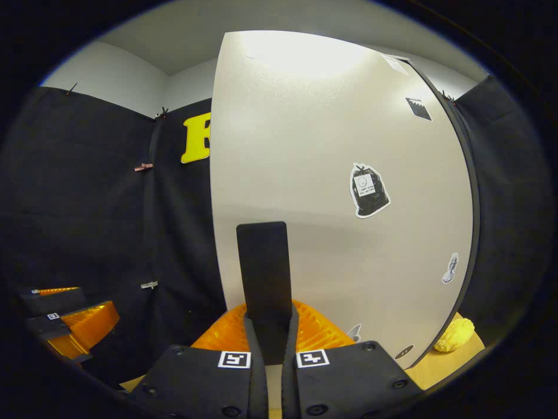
1. Between the door @ [328, 175] and the handle @ [264, 275], which is at greater depth? Reply in plain English.
It would be the door.
2. Tell me if the point at [260, 72] is beyond 30 cm from the camera.
no
3. checking depth order, the point at [309, 332] or the point at [283, 73] nearer the camera? Reply in plain English.
It's the point at [309, 332].
4. Between the point at [246, 249] and the handle @ [264, 275], what's the distance? Reply in plain English.
It comes to 2.3 cm.
5. Based on this photo, what's the distance between the door @ [328, 175] and the point at [251, 133]? Reply in plain English.
Around 8.1 cm, point to point.
6. Depth estimate for the point at [251, 133], please. Reply in plain English.
16.2 cm or so.
7. Which is further into the scene, the point at [246, 249] or the point at [152, 166]? Reply in plain English.
The farther one is the point at [152, 166].
